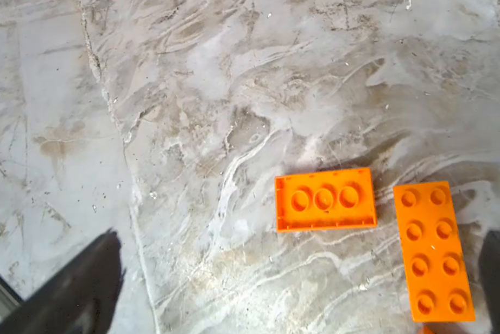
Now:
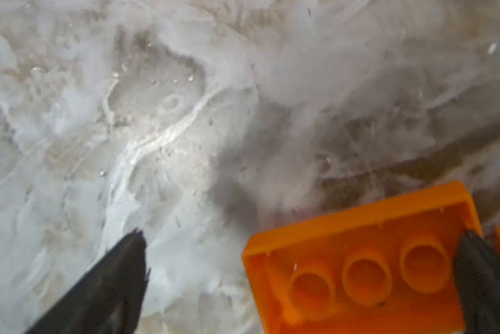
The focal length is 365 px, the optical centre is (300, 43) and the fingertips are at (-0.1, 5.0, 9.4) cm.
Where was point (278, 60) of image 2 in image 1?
[301, 116]
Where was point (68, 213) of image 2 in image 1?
[203, 194]
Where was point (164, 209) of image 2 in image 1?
[248, 189]
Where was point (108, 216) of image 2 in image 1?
[222, 194]
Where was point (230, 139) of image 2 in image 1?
[280, 153]
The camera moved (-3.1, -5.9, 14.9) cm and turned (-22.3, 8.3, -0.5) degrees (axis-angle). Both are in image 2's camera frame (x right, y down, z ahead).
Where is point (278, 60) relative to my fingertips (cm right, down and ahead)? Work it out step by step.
Same point in image 1: (301, 116)
Lens distortion: small, but non-square pixels can throw off triangulation
Estimated depth ≈ 11.2 cm
Right of the camera = (x - centre x) · depth / focal length = (278 - 300) · 11.2 / 365 = -0.7 cm
Down from the camera = (y - centre y) · depth / focal length = (60 - 43) · 11.2 / 365 = 0.5 cm
From the fingertips = (right, down, depth) - fingertips = (-0.7, 0.5, 11.2) - (-0.1, 5.0, 9.4) = (-0.6, -4.5, 1.8) cm
Between the fingers? no
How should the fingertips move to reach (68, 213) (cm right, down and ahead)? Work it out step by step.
Same point in image 1: (203, 194)
Lens distortion: small
With the camera's turn undone = (203, 194) rotated by (22.3, -8.3, 0.5) degrees = (153, 46)
Parallax in y = 46 - 213 = -167 px
Pixels from centre = 46 - 43 = 3 px
Depth = (focal length · move down - pixels from centre · move ahead) / parallax = (365 · (-5.9) - 3 · 14.9) / (-167) = (-2153.5 - 44.7) / (-167) = -2198.2 / (-167) = 13.2 cm
Right of the camera ≈ -8.5 cm
Down from the camera ≈ 5.7 cm
From the fingertips = (right, down, depth) - fingertips = (-8.5, 5.7, 13.2) - (-0.1, 5.0, 9.4) = (-8.4, 0.7, 3.8) cm
Between the fingers? no
